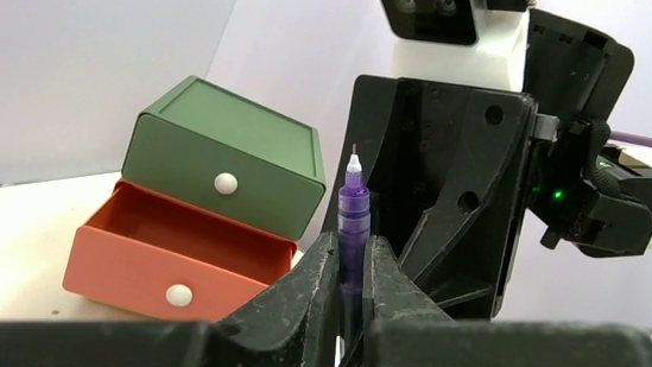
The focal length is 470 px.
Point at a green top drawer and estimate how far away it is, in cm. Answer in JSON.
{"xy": [209, 147], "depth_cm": 43.9}
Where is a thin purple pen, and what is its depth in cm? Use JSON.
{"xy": [354, 194], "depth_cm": 13.7}
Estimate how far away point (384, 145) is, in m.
0.187
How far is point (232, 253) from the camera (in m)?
0.539
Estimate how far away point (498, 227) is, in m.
0.181
